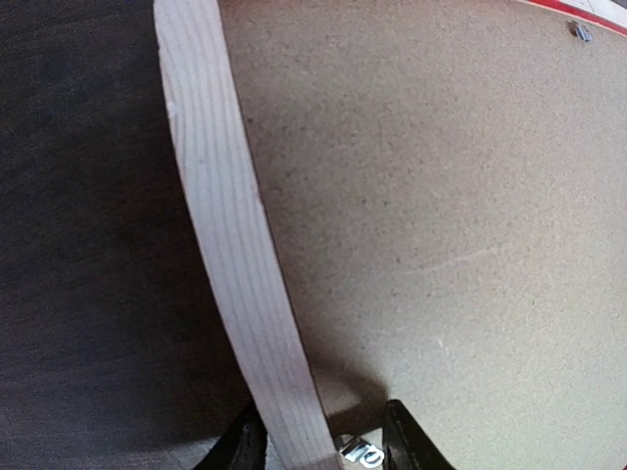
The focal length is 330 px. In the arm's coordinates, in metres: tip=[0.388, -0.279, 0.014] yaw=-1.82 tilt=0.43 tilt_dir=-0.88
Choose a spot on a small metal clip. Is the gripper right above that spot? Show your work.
Small metal clip: at (354, 449)
Going straight down, the gripper lands at: (328, 416)
Gap right in the image ≈ 0.012 m
Gap up in the image ≈ -0.025 m
Image right, in the arm's axes = (cos(yaw), sin(yaw)) = (cos(-1.82), sin(-1.82)) = (-0.247, -0.969)
Image up, in the arm's axes = (-sin(yaw), cos(yaw)) = (0.969, -0.247)
Move = gap right * image right + gap up * image up = 0.012 * (-0.247, -0.969) + (-0.025) * (0.969, -0.247) = (-0.027, -0.005) m
Target = tip + move = (0.388, -0.279) + (-0.027, -0.005) = (0.361, -0.284) m
Length of the move = sqrt((-0.027)^2 + (-0.005)^2) = 0.027 m
Lined up (within 0.02 m)? 0.027 >= 0.02, so no
